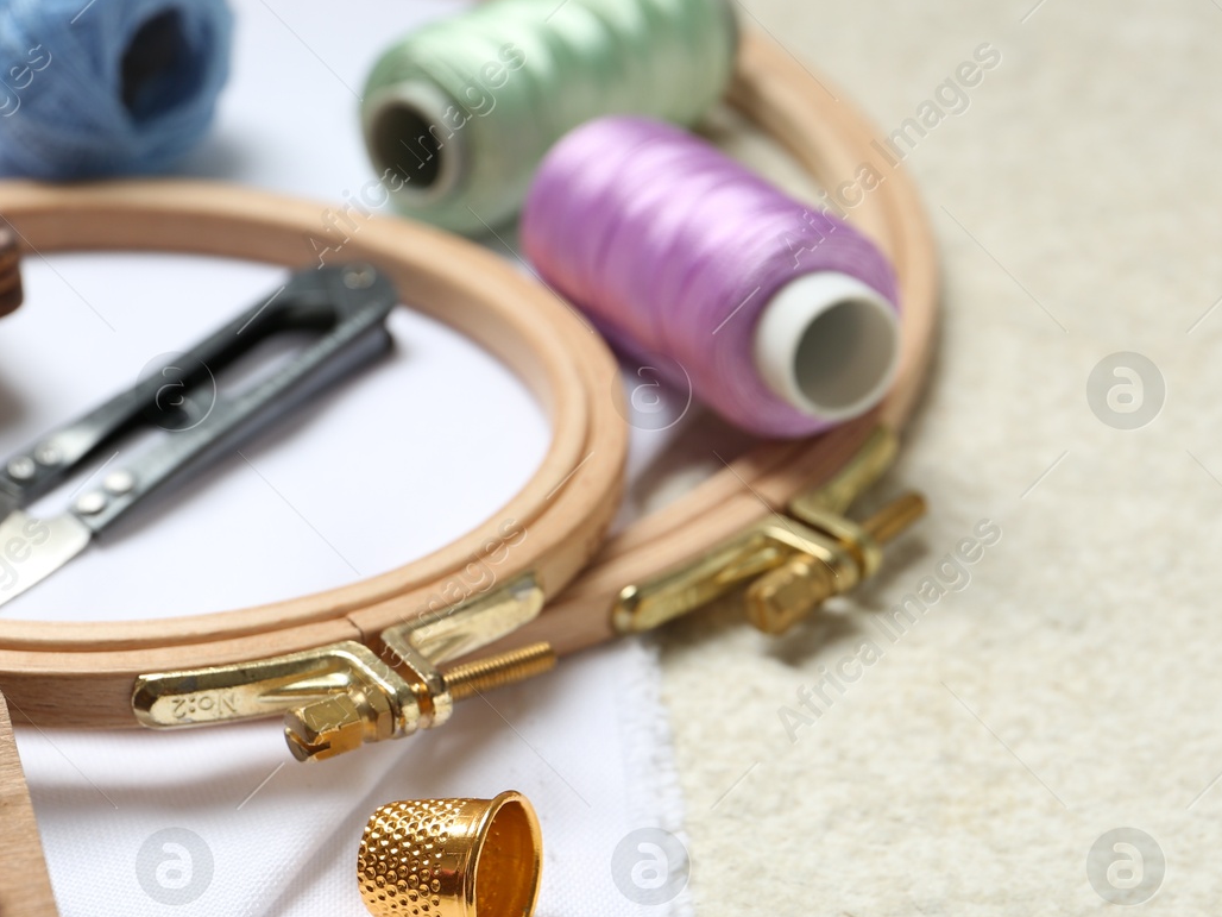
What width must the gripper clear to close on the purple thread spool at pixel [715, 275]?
The purple thread spool at pixel [715, 275]: about 0.029 m.

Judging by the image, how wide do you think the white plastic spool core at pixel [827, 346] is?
That'd be about 0.020 m.

